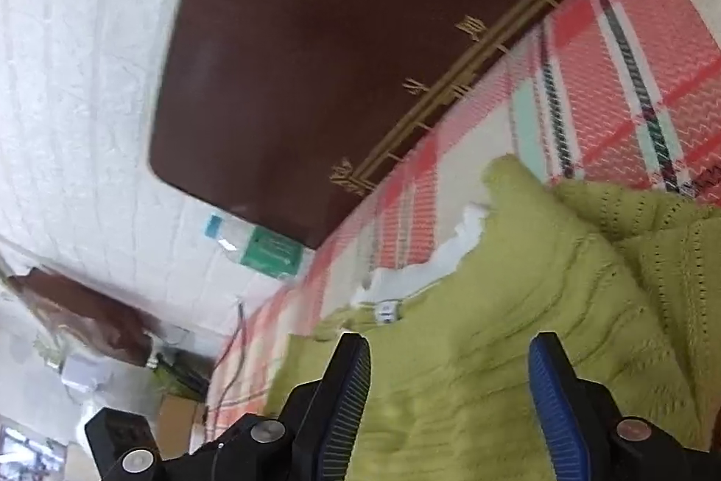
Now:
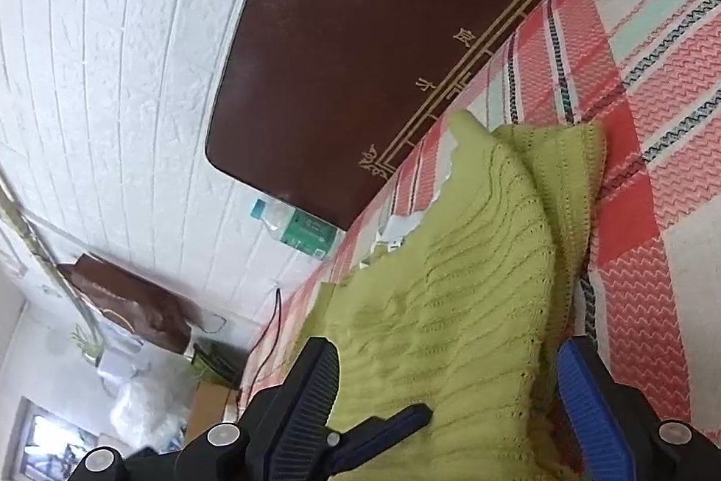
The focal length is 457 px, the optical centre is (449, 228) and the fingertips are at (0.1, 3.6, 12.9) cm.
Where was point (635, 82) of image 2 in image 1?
out of view
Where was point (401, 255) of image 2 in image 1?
[401, 334]
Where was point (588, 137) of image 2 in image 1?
out of view
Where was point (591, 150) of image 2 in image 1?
out of view
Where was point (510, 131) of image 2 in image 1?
[582, 193]
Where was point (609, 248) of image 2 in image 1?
out of view
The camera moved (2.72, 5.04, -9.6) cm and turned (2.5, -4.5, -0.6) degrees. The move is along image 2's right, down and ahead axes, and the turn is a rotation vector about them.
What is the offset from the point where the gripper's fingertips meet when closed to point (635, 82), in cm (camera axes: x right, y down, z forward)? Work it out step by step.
In image 1: out of view, so can't triangulate
Depth by eye ~ 20.4 cm
Right of the camera ~ 9.2 cm
Down from the camera ~ -7.2 cm
From the fingertips = (right, down, depth) - fingertips = (9.2, -7.2, 20.4) - (0.1, 3.6, 12.9) = (9.1, -10.8, 7.5) cm
Is that point where the fingertips would close? no
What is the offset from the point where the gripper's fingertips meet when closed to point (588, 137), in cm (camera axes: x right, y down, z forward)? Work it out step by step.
In image 1: out of view, so can't triangulate
Depth by eye ~ 20.1 cm
Right of the camera ~ 6.4 cm
Down from the camera ~ -4.2 cm
From the fingertips = (right, down, depth) - fingertips = (6.4, -4.2, 20.1) - (0.1, 3.6, 12.9) = (6.3, -7.8, 7.2) cm
Is that point where the fingertips would close? no
